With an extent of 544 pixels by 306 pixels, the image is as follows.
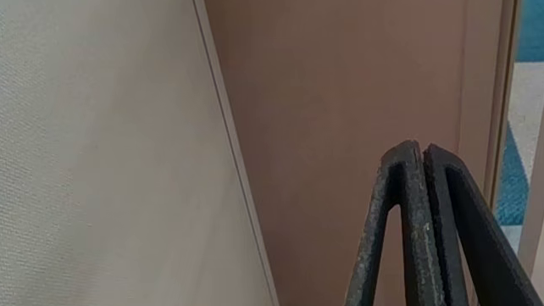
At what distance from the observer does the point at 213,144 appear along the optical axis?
1.880 ft

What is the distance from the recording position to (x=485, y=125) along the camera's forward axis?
69.4cm

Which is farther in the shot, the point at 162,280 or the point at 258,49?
the point at 258,49

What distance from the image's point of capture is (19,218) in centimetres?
28.8

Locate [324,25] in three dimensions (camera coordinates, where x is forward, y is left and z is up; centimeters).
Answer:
(67.3, -6.6, 15.5)

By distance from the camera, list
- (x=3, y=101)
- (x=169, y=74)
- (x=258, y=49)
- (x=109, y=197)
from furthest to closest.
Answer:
(x=258, y=49) > (x=169, y=74) > (x=109, y=197) > (x=3, y=101)

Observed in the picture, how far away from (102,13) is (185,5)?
0.524ft

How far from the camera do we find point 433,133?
73.3 centimetres

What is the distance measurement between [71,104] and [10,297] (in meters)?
0.114

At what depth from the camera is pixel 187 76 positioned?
1.715 ft

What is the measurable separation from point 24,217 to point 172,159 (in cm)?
18.5

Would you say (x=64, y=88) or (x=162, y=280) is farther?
(x=162, y=280)

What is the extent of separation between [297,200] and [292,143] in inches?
4.01

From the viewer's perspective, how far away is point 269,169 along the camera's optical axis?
31.48 inches

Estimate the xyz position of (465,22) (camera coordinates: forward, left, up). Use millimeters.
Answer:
(641, -234, 159)

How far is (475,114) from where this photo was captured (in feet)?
2.268

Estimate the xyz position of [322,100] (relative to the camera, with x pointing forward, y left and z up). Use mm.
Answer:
(730, -69, 69)

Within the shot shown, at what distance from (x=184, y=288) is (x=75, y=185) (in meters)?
0.169

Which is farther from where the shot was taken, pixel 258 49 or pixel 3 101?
pixel 258 49

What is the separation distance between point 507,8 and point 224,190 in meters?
0.383

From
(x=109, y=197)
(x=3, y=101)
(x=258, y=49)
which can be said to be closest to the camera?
(x=3, y=101)

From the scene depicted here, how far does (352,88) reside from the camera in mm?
715

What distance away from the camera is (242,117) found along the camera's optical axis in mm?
753
